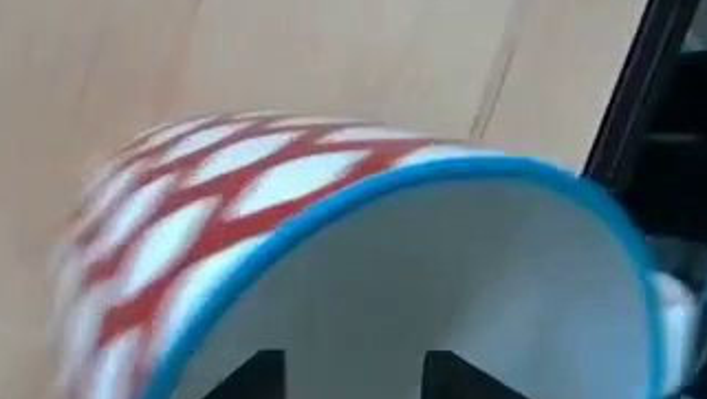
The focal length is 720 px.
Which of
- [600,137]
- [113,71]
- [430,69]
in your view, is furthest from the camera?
[600,137]

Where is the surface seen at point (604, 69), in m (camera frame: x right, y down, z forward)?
(0.080, -0.041, 0.238)

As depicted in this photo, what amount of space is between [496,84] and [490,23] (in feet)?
0.06

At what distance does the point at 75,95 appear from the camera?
15.9 cm

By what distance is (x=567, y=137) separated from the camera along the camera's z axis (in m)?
0.24

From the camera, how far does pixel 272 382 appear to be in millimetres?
90

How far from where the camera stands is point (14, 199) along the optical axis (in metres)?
0.16

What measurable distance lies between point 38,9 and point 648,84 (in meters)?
0.19

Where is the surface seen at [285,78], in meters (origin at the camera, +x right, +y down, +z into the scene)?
(-0.018, -0.031, 0.184)

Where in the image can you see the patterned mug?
(338, 298)

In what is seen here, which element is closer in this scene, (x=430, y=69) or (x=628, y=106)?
(x=430, y=69)

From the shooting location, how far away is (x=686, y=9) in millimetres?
244

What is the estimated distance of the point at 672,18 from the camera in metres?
0.24

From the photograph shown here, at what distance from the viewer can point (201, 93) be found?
0.17 metres

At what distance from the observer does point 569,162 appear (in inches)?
9.45

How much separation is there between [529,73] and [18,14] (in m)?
0.14

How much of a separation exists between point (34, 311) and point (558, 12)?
171 millimetres

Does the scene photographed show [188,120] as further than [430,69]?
No
